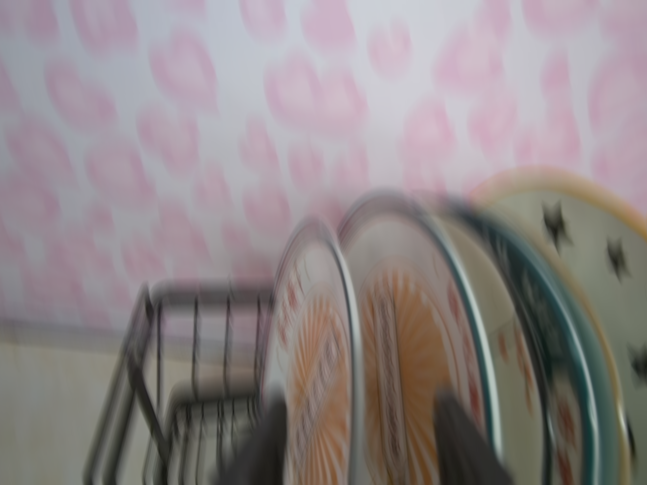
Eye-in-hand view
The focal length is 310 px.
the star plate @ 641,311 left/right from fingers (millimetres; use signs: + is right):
144
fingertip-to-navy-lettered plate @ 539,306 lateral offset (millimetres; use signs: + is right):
81
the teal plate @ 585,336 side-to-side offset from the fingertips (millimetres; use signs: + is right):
93
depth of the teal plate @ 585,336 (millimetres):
126
